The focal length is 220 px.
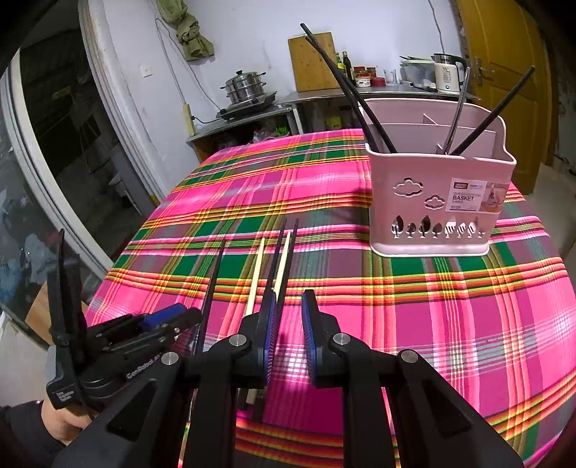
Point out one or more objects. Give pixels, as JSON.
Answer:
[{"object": "yellow door", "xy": [504, 72]}]

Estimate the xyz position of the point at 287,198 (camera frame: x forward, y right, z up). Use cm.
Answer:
(33.4, 0.0, 6.6)

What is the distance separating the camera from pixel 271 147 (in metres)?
0.55

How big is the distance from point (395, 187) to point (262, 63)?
166.4 cm

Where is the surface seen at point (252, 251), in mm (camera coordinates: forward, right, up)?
(271, -42, -12)

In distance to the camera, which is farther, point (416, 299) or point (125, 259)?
point (125, 259)

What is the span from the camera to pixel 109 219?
2518 mm

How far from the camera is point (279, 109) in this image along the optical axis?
3.497 ft

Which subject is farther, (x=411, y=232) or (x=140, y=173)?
(x=140, y=173)

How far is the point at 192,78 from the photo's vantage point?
3.889ft

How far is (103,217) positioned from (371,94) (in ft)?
11.55

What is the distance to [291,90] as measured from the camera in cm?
134.8

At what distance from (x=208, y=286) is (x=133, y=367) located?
14.7 cm

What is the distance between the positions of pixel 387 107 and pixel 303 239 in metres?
0.18

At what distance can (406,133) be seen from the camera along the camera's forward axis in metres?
0.16

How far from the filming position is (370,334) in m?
0.16

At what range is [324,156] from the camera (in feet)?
1.35

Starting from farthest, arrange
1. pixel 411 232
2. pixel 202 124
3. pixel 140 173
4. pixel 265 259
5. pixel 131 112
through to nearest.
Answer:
pixel 202 124, pixel 140 173, pixel 131 112, pixel 265 259, pixel 411 232
